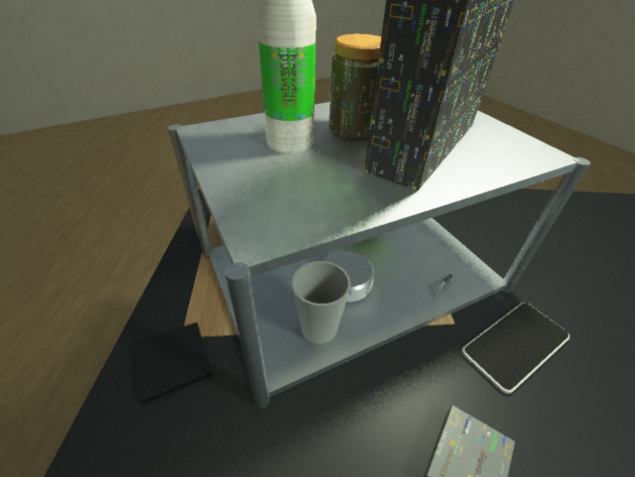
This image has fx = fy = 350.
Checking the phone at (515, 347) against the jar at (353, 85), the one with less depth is the jar.
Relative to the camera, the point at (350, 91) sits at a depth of 40.7 cm.
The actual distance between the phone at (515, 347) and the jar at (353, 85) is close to 42.2 cm.
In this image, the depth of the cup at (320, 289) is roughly 49.2 cm.
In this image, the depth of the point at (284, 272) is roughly 58.4 cm.
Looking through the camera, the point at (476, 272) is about 59.4 cm away.
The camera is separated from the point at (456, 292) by 56.0 cm.
